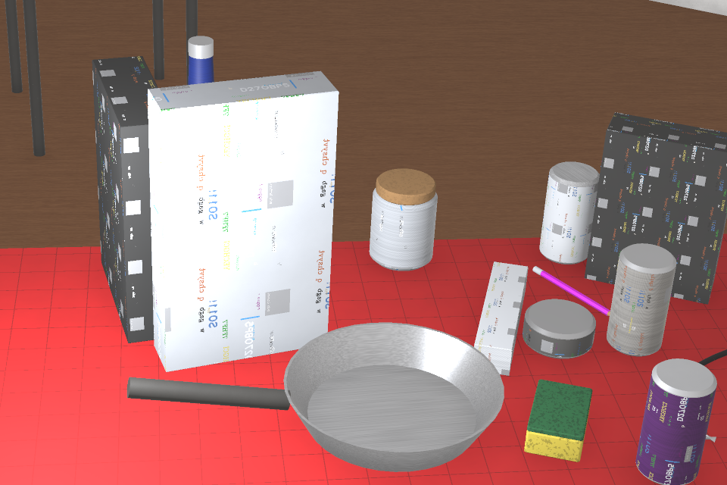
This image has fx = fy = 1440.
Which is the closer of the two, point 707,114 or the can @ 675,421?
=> The can @ 675,421.
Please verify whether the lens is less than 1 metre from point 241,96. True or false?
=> False.
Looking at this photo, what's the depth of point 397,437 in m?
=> Around 1.55 metres.
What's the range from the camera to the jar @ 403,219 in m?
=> Around 1.82 metres.
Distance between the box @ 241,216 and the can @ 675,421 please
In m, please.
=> Around 0.51 metres.
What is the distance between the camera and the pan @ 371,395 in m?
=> Around 1.62 metres.
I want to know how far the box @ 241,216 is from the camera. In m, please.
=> Around 1.58 metres.
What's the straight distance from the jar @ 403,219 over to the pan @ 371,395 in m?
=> Around 0.29 metres.
